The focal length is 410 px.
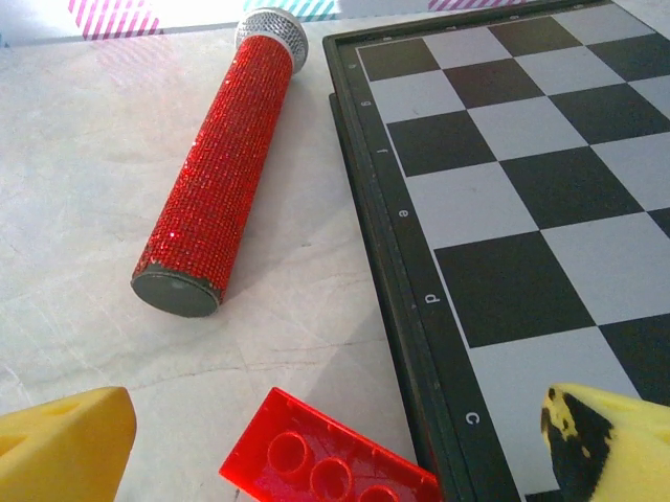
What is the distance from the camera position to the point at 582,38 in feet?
0.754

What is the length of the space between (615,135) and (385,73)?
0.381 ft

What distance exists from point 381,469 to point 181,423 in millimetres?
83

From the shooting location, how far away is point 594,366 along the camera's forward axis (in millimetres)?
118

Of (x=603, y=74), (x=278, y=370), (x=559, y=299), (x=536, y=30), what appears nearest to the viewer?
(x=559, y=299)

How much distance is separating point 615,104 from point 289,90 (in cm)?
20.6

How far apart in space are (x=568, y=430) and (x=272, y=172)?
0.675 feet

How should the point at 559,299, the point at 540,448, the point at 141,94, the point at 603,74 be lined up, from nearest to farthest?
the point at 540,448
the point at 559,299
the point at 603,74
the point at 141,94

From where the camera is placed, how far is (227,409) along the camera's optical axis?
16.4cm

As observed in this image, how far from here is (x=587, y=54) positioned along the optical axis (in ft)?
0.717

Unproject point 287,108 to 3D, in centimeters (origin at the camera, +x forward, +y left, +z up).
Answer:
(29.2, 3.0, 10.3)

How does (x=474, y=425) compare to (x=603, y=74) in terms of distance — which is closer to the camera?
(x=474, y=425)

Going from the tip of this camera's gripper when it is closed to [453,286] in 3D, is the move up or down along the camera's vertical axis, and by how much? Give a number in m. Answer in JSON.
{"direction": "up", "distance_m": 0.024}

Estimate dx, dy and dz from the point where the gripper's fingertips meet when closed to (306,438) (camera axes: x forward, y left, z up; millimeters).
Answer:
(43, 9, -27)

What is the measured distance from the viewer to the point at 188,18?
0.402m

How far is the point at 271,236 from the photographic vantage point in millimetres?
218

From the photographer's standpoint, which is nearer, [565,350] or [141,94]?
[565,350]

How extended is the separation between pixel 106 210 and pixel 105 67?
0.194 meters

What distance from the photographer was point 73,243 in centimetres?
23.1

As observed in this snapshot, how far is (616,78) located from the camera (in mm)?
203

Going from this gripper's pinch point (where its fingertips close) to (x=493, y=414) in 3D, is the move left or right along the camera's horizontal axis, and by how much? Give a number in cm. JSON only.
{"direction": "right", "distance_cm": 4.4}

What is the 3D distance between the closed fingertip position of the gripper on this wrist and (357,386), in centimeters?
7.4

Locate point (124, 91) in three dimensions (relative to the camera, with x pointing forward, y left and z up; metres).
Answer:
(0.332, 0.168, 0.131)

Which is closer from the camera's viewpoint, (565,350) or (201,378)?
(565,350)

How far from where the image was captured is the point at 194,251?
0.171 m

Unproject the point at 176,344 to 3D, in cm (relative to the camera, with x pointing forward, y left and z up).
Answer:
(18.4, 6.9, -4.1)

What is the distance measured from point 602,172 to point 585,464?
129 millimetres
